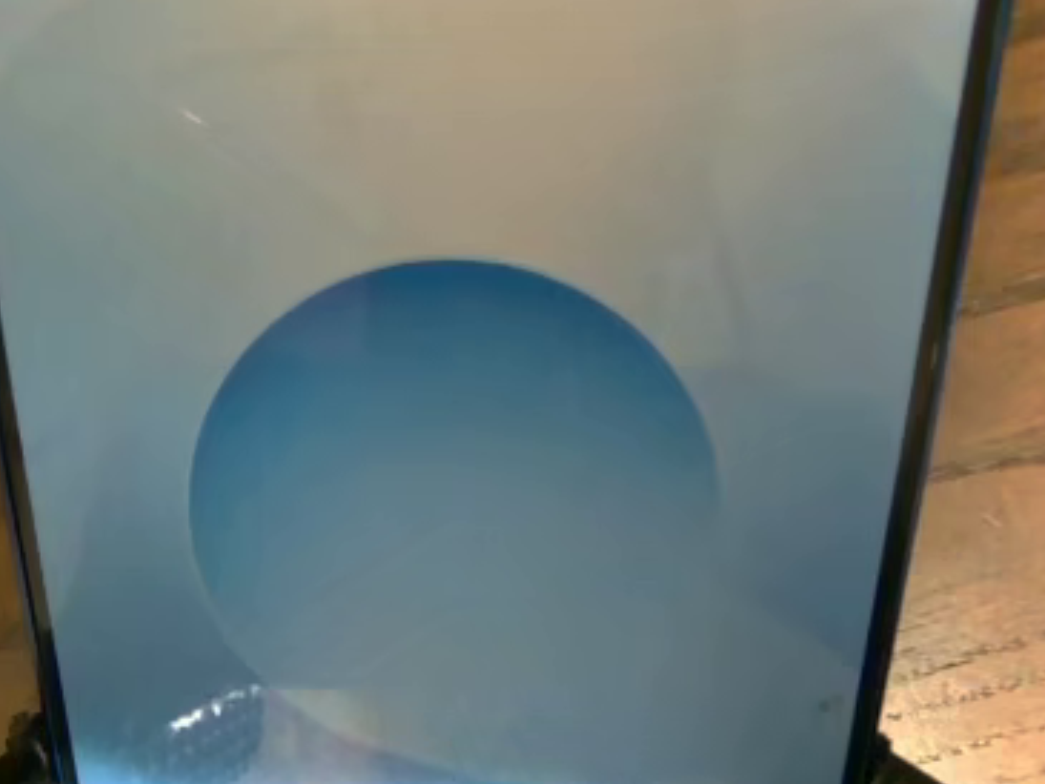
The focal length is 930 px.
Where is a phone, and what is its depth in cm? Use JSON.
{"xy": [462, 241], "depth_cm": 7.1}
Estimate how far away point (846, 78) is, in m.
0.067
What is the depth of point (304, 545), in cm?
7.9
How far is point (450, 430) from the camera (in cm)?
7.6
